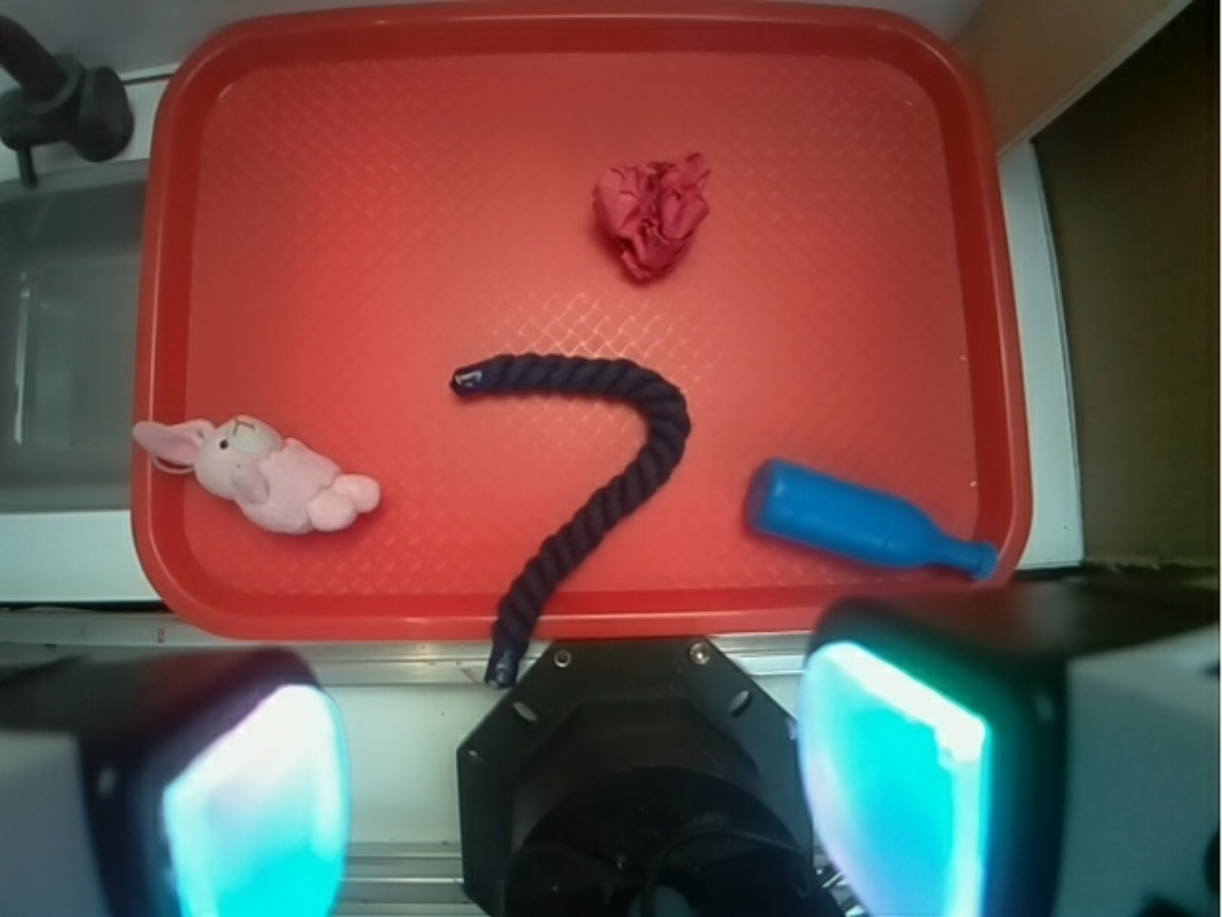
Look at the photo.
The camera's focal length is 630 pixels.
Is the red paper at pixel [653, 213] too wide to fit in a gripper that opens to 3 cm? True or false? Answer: true
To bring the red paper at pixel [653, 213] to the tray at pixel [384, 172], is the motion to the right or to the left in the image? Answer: left
